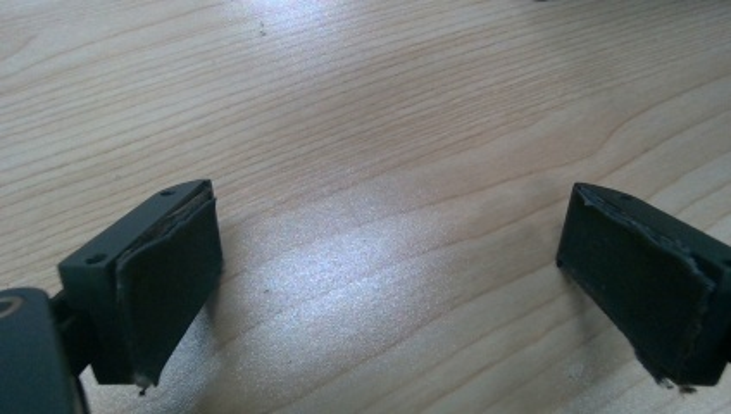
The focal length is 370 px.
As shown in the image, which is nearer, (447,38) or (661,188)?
(661,188)

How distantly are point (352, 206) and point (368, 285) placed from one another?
0.02m

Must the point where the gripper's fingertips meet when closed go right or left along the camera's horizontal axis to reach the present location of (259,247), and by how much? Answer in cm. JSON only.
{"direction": "left", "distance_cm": 3.8}

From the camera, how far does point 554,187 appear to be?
0.11 m

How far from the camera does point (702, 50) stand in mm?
132

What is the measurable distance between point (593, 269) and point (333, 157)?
2.81 inches

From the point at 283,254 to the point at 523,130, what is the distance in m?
0.08

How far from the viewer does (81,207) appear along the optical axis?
0.10 m

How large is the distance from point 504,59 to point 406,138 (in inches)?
1.90

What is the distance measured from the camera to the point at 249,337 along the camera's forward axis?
89 mm

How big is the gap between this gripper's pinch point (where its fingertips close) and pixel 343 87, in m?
0.05

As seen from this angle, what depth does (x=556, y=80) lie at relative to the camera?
12.5 cm

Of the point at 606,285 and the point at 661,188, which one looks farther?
the point at 661,188

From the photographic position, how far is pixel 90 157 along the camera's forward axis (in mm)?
107

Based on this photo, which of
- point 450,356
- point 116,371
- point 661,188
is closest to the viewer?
point 116,371

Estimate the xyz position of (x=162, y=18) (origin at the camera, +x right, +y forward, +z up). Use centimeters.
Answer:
(-7.0, 12.9, 6.5)

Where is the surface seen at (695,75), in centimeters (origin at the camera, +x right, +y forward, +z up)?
(11.4, 12.7, 4.5)

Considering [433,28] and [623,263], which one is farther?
[433,28]

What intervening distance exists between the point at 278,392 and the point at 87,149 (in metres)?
0.09

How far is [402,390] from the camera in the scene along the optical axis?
0.09m

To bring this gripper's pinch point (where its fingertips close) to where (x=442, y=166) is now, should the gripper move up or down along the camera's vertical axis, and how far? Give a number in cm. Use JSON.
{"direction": "up", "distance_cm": 1.8}

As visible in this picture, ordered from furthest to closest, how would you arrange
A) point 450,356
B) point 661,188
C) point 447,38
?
point 447,38 → point 661,188 → point 450,356

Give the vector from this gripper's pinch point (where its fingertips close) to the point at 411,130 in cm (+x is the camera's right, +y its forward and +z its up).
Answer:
(0.4, 0.2, 3.0)

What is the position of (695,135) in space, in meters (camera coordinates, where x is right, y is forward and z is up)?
(0.105, 0.117, 0.022)

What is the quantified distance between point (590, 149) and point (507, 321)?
0.201 ft

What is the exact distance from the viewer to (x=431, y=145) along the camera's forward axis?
11.3 cm

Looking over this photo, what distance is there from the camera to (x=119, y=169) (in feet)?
0.35
